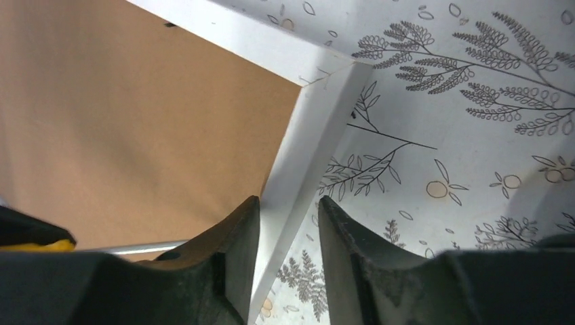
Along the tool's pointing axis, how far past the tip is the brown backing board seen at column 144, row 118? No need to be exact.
approximately 8 cm
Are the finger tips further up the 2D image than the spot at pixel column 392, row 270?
yes
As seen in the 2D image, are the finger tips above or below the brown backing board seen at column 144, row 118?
below
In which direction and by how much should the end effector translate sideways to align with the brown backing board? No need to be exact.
10 cm to the left
